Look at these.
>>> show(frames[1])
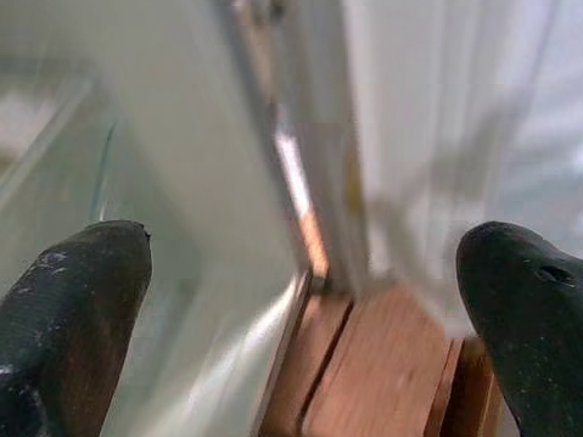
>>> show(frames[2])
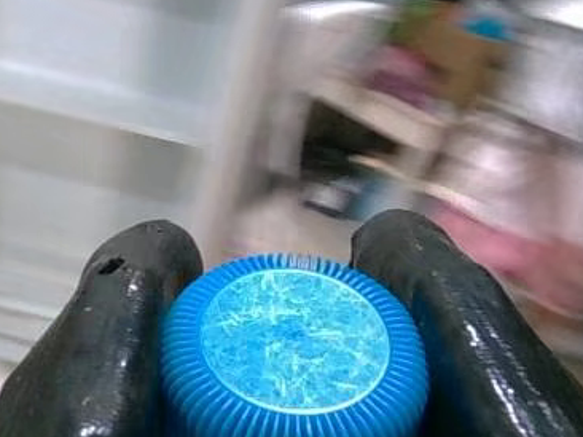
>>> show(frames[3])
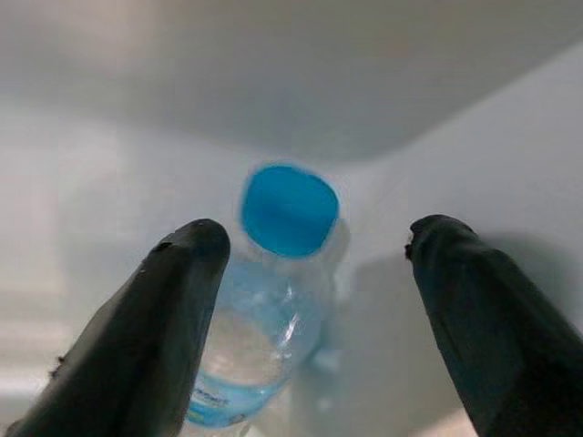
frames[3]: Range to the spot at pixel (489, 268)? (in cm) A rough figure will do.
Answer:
7
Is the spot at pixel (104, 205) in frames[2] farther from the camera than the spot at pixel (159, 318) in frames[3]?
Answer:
yes
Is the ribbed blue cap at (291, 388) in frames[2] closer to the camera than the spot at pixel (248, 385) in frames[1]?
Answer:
yes
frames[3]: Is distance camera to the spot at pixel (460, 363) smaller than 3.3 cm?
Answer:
no
